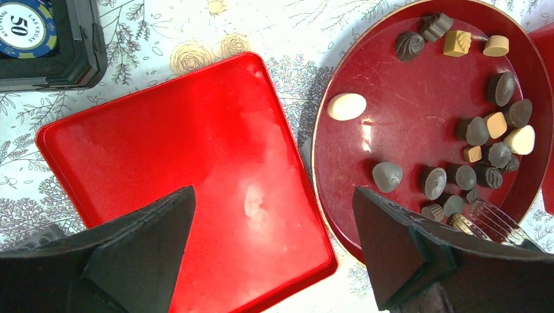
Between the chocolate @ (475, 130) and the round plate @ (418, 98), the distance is 7 centimeters.
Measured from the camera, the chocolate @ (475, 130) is 31 centimeters away.
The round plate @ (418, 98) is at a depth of 31 centimeters.
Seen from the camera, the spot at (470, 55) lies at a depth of 31 centimeters.
